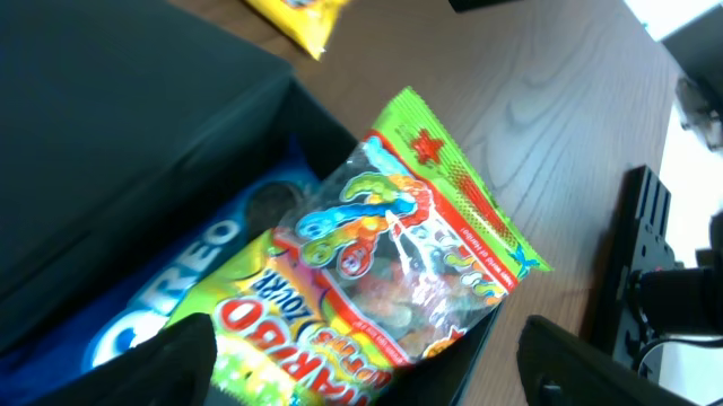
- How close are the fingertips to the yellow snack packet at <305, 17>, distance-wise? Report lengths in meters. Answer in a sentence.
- The yellow snack packet at <305, 17> lies roughly 0.258 m from the fingertips.
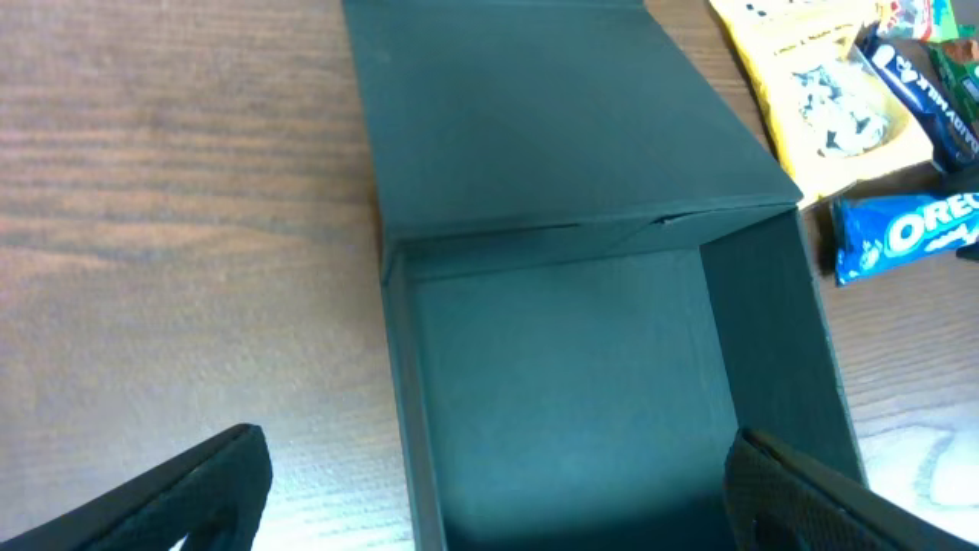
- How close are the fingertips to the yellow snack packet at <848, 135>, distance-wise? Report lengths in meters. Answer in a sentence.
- The yellow snack packet at <848, 135> lies roughly 0.352 m from the fingertips.
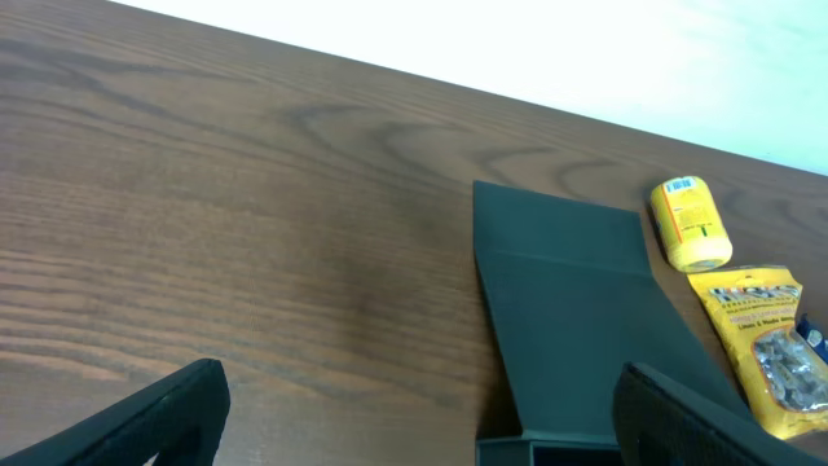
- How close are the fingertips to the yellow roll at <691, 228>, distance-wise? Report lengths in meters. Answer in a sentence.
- The yellow roll at <691, 228> lies roughly 0.438 m from the fingertips.
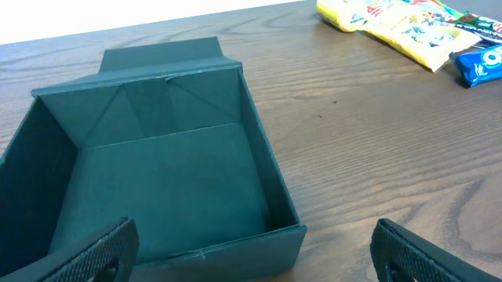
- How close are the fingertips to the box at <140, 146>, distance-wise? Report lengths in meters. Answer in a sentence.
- The box at <140, 146> lies roughly 0.240 m from the fingertips.
